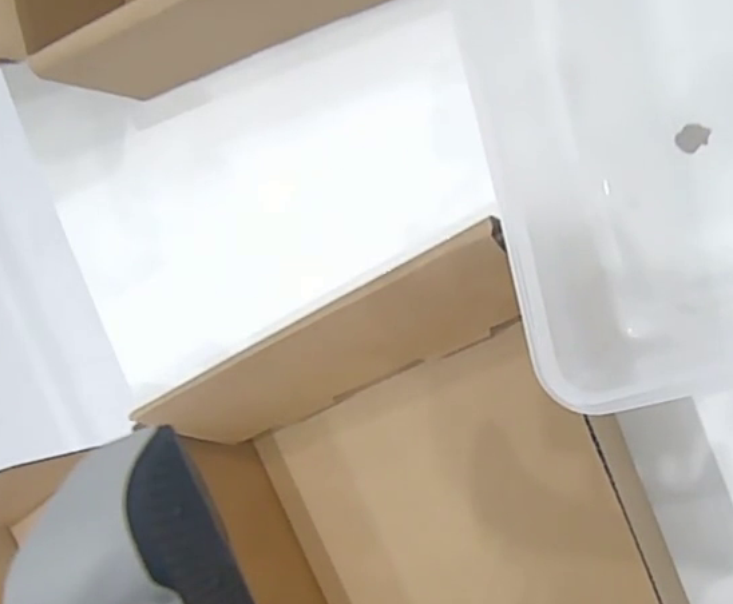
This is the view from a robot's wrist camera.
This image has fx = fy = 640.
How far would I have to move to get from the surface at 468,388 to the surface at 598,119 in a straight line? About 13.1 cm apart.
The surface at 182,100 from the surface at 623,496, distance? About 30.6 cm.
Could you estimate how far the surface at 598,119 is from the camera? The surface at 598,119 sits about 28.1 cm away.
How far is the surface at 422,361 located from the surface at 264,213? It's about 11.6 cm.
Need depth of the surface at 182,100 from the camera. Looks like 38.5 cm.
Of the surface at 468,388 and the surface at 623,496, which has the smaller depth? The surface at 623,496 is nearer the lens.
